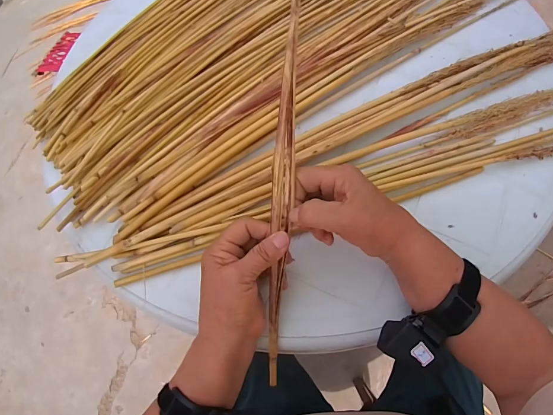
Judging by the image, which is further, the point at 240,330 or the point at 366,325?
the point at 366,325

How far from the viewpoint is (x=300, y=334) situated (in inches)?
13.37

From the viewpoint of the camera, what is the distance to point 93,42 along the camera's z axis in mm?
580

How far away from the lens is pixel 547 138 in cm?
37.2

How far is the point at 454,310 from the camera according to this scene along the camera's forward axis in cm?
27.3

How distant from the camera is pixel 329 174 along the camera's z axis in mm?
296

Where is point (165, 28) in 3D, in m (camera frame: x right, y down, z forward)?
(-0.181, -0.284, 0.516)

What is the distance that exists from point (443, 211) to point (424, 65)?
0.726 feet

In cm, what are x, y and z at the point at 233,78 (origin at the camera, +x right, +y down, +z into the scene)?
(-5.8, -16.8, 45.5)

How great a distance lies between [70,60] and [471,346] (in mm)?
746

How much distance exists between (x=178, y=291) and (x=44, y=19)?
2705mm

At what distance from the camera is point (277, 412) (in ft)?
1.490

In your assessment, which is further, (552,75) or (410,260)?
(552,75)

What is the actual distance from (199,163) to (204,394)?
0.240 metres

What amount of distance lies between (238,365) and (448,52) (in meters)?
0.484

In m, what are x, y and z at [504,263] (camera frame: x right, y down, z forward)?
(0.241, 0.061, 0.329)

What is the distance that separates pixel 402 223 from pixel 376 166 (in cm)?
11.9

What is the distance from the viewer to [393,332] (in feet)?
0.952

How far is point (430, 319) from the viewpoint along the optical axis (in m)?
0.286

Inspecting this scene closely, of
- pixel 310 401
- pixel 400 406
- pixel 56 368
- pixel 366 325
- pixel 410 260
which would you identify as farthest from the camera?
pixel 56 368

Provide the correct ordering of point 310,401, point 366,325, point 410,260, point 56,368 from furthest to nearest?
1. point 56,368
2. point 310,401
3. point 366,325
4. point 410,260

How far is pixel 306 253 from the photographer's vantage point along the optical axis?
369mm
